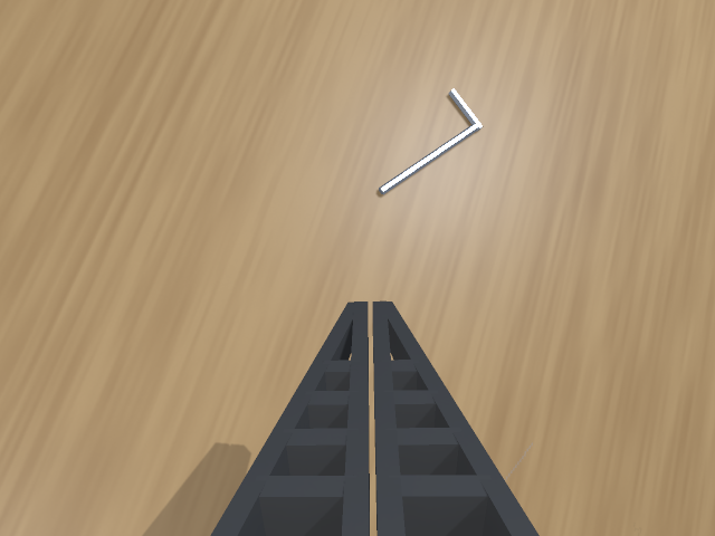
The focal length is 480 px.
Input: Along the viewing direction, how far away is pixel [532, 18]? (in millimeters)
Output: I'd estimate 241 millimeters.
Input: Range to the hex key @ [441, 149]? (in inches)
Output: 8.5 inches, roughly.
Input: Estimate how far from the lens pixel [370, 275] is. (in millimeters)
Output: About 203 millimeters from the camera.
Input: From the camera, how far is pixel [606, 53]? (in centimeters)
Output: About 24.5 centimeters from the camera.
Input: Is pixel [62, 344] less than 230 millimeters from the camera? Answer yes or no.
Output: Yes
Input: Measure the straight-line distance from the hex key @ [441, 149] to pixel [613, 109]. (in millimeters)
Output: It comes to 96 millimeters.
